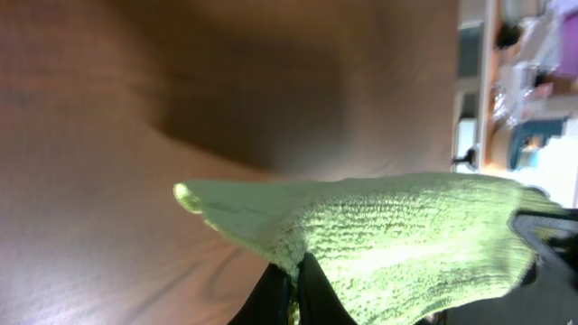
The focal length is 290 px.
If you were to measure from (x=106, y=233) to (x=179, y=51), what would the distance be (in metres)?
0.18

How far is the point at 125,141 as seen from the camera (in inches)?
10.18

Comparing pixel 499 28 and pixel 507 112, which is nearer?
pixel 499 28

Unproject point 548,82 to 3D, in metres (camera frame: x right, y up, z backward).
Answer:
(1.284, 0.403, -1.447)

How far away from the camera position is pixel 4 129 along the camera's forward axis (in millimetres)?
204

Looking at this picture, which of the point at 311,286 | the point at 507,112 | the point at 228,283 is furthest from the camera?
the point at 507,112

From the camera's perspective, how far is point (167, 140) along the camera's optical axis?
0.28 m

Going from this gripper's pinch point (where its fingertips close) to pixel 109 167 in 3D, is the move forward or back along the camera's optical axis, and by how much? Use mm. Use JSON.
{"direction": "forward", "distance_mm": 157}

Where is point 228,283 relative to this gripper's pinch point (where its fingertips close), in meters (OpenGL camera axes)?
(-0.076, -0.112, -0.260)

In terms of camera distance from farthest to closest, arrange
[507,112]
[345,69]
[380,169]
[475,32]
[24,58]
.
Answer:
[507,112] → [475,32] → [380,169] → [345,69] → [24,58]

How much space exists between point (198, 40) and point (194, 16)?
2.2 cm

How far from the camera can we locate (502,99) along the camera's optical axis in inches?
41.70

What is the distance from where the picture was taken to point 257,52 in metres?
0.34

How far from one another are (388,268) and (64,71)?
0.881ft

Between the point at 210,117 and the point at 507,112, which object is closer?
the point at 210,117

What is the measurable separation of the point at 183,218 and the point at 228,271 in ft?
0.31

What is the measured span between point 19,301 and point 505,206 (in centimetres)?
38.3

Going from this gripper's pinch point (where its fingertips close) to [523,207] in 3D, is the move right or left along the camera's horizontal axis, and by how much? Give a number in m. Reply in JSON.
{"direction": "right", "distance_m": 0.192}

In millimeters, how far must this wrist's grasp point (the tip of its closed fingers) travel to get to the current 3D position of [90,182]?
224

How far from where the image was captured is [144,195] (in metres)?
0.28

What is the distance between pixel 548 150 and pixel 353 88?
4.654 ft

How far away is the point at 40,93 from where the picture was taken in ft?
0.70

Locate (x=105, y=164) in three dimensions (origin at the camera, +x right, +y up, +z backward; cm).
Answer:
(-15.9, -0.1, -25.0)

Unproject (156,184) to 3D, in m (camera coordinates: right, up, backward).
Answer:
(-0.130, -0.020, -0.282)

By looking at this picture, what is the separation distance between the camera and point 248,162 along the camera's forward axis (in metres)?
0.35

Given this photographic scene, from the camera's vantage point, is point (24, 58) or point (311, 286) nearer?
point (311, 286)

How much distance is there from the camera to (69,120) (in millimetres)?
228
